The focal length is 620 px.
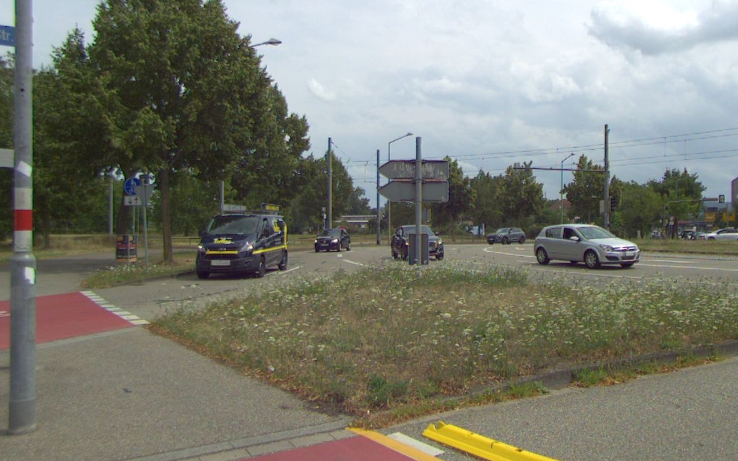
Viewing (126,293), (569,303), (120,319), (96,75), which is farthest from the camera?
(96,75)

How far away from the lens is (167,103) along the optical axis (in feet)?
77.5

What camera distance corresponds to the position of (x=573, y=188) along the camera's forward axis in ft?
248

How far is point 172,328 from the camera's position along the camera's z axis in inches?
334

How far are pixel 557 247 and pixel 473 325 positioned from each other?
15690 mm

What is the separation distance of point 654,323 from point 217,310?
20.4ft

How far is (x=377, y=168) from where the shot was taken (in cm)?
1512

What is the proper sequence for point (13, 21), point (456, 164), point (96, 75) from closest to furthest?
1. point (13, 21)
2. point (96, 75)
3. point (456, 164)

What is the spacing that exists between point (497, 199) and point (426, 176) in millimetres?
60366

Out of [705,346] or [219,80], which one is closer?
[705,346]

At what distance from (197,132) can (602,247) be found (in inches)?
582

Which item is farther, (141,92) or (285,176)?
(285,176)

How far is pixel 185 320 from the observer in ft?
28.5

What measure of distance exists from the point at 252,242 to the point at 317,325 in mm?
11287

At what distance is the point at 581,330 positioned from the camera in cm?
654

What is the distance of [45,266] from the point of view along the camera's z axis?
21.3 metres

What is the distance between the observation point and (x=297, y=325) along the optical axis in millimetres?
8167

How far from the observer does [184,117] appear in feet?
75.7

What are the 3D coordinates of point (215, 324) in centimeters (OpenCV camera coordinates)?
(-206, 121, 838)

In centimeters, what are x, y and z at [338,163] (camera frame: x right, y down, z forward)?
(-327, -697, 6719)

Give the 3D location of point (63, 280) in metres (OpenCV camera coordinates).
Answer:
(-8.19, 1.28, 16.93)

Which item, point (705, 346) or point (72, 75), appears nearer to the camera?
point (705, 346)

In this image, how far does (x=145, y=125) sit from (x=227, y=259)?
6.09 m
